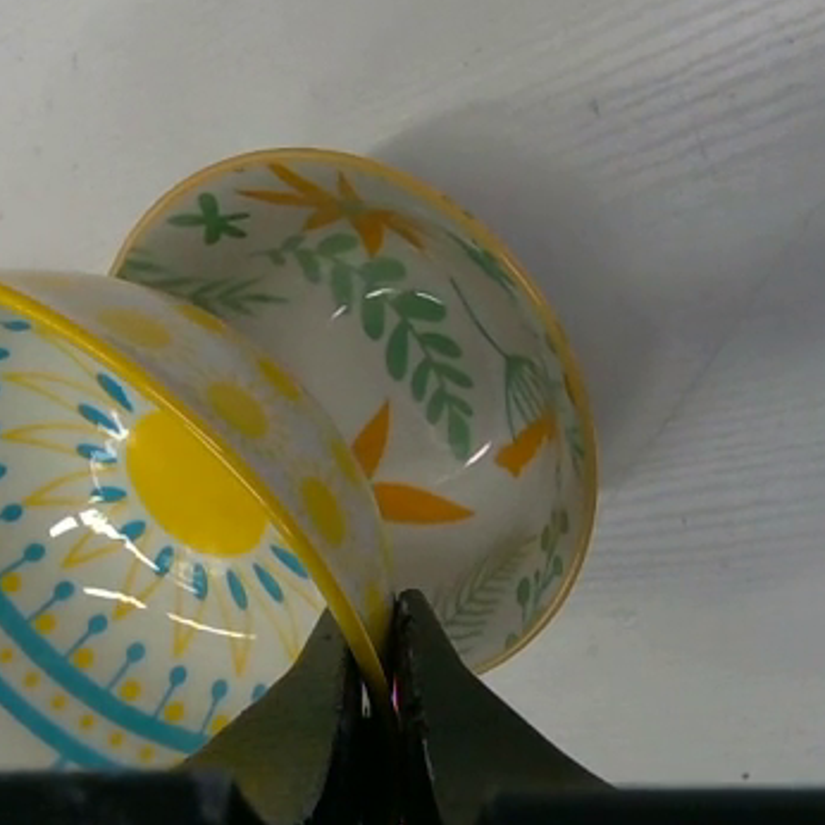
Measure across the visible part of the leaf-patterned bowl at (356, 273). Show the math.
Physical span ≈ 10.4 cm
Edge pixels: (219, 162), (580, 559)
Span in pixels = √((580 − 219)² + (559 − 162)²) = 537 px
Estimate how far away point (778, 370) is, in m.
0.205
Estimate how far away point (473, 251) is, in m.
0.173
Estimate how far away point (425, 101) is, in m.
0.215
